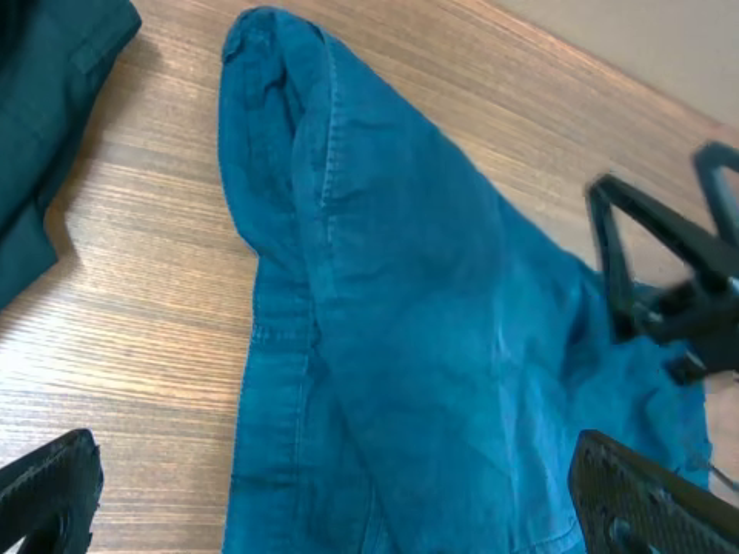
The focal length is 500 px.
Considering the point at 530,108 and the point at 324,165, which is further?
the point at 530,108

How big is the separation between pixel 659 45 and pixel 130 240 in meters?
0.494

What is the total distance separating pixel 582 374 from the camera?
1.348ft

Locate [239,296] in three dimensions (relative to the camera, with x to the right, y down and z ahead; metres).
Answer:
(-0.086, 0.013, 0.326)

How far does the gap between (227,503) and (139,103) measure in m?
0.261

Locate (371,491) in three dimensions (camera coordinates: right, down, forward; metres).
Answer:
(0.001, 0.142, 0.330)

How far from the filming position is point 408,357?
1.129 ft

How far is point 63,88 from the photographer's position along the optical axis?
253 mm

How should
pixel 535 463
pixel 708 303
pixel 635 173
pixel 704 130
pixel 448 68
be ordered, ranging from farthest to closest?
pixel 704 130
pixel 635 173
pixel 448 68
pixel 535 463
pixel 708 303

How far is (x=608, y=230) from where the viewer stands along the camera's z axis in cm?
24.4

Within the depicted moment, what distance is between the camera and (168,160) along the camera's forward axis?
0.316 meters

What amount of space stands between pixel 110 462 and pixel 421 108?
33.6cm

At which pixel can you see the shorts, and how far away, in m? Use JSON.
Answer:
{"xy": [431, 354], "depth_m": 0.351}

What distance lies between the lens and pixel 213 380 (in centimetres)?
31.2

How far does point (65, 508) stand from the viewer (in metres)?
0.080

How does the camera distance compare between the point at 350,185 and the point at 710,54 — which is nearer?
the point at 350,185

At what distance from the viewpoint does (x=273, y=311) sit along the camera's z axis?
33.0 cm

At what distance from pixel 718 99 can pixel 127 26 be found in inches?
22.68
